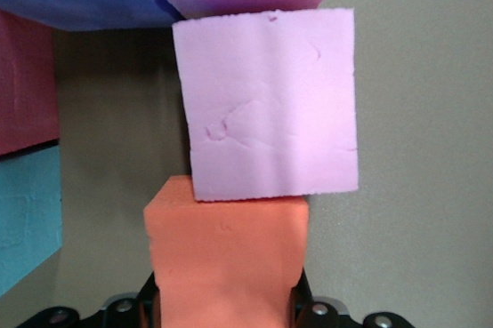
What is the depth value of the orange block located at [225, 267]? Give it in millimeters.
124 mm.
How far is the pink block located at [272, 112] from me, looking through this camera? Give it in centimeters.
11.7 cm.
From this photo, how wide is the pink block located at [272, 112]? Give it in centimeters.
5.8 cm.
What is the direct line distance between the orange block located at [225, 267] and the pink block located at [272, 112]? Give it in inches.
2.3 in.
